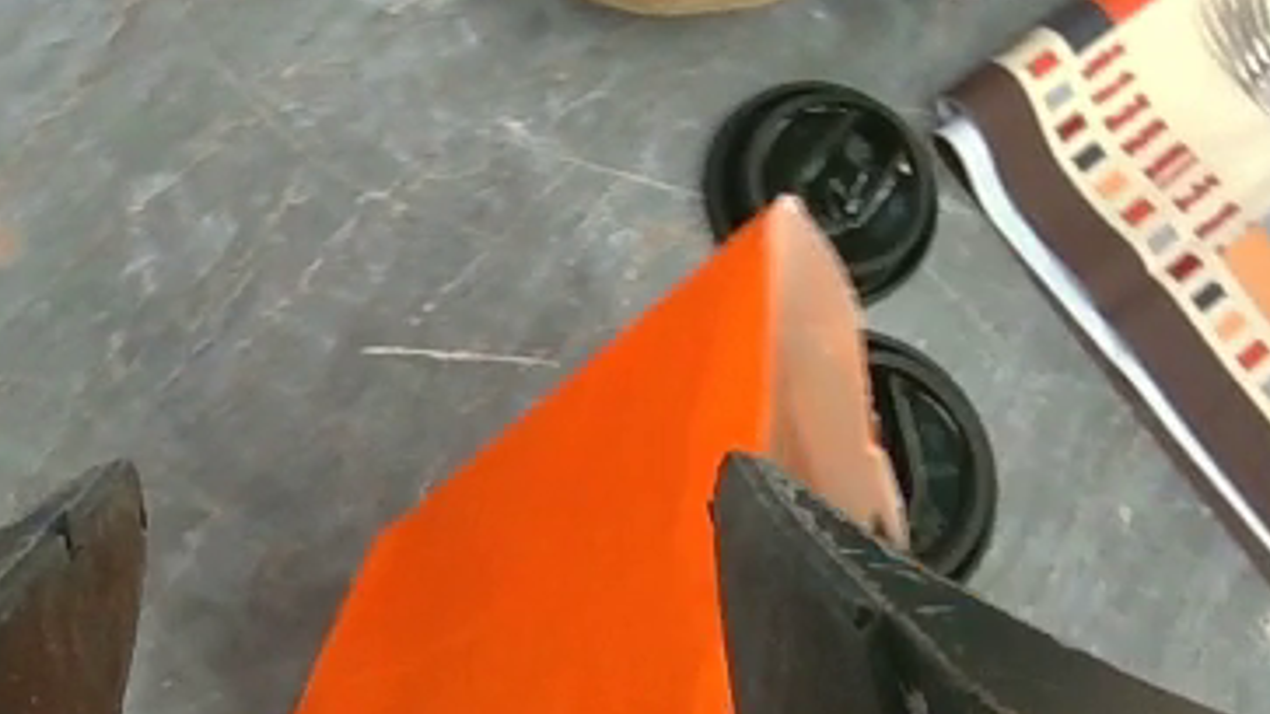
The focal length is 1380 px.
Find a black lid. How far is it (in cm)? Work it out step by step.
Location: (827, 145)
Edges: (719, 136), (932, 225)
Apparent size = sqrt((932 - 719)^2 + (225 - 136)^2) = 231 px
True size ≈ 8.4 cm
Depth = focal length * true size / apparent size = 1380 * 8.4 / 231 = 50.2 cm
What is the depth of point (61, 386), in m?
0.467
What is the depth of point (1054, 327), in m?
0.518
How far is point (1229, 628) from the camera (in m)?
0.497
